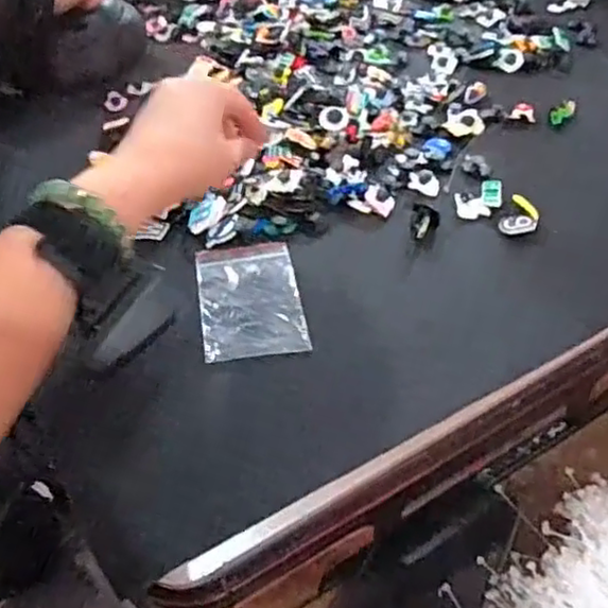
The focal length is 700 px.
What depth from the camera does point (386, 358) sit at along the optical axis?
1.525 feet

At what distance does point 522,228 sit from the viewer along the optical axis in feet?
1.747

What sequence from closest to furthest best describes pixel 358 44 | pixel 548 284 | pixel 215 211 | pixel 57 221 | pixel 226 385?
pixel 57 221, pixel 226 385, pixel 548 284, pixel 215 211, pixel 358 44

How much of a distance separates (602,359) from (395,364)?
148 millimetres

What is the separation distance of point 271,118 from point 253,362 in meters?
0.261

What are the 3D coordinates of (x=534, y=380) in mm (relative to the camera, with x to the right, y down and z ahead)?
(145, 48, 455)

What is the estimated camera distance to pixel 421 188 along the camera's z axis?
1.879ft

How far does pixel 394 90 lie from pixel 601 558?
0.432 m

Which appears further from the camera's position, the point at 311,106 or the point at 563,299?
the point at 311,106

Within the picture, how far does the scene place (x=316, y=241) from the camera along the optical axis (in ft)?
1.760

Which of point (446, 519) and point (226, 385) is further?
point (446, 519)

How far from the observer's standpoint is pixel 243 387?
0.455 meters

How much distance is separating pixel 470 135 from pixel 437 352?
243 millimetres

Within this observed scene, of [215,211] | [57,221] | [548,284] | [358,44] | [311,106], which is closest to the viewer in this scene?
[57,221]

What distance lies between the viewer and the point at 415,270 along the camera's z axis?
51.5 centimetres

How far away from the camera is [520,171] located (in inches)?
22.72

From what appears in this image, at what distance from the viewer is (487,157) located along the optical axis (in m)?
0.594

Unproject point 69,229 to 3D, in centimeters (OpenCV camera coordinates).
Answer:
(-12.7, -4.0, 36.7)

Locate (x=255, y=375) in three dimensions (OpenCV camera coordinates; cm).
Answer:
(-3.3, 4.7, 45.8)

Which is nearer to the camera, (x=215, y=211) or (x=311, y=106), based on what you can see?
(x=215, y=211)

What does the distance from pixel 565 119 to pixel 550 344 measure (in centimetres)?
25.4

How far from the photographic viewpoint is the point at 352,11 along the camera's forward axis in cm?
78.9

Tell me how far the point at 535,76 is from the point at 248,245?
1.130 feet
